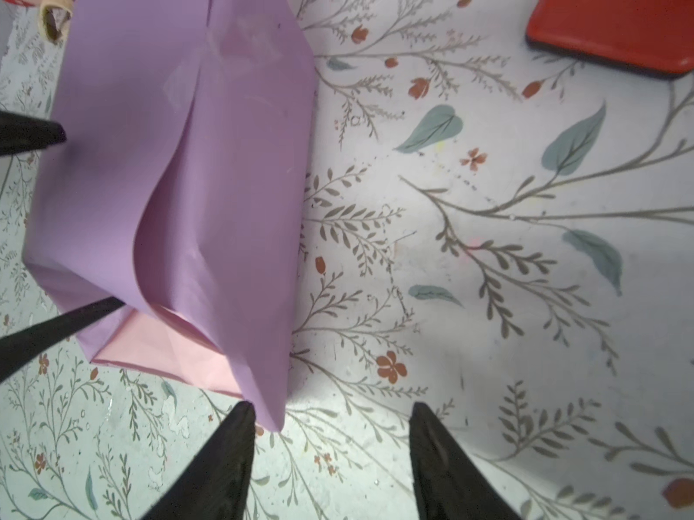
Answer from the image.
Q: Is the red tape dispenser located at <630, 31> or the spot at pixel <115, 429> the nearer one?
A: The red tape dispenser located at <630, 31>
